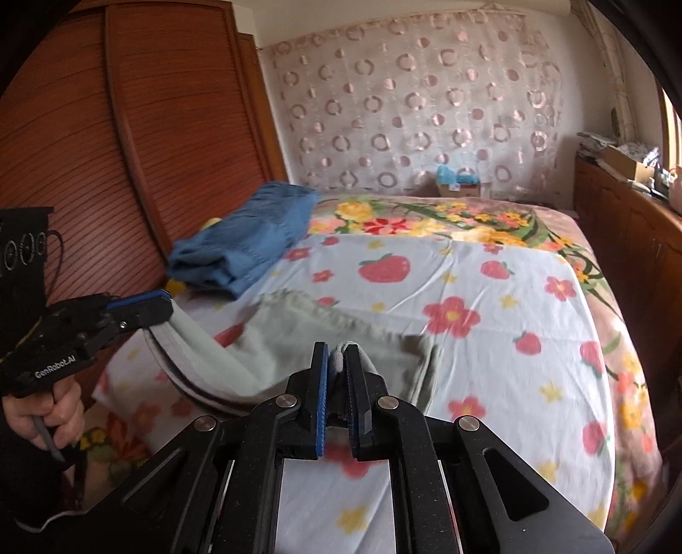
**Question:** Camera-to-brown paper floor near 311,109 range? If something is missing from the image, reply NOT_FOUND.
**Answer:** NOT_FOUND

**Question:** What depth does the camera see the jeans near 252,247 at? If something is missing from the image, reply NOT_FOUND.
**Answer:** about 389 mm

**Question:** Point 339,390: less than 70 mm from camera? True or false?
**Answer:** false

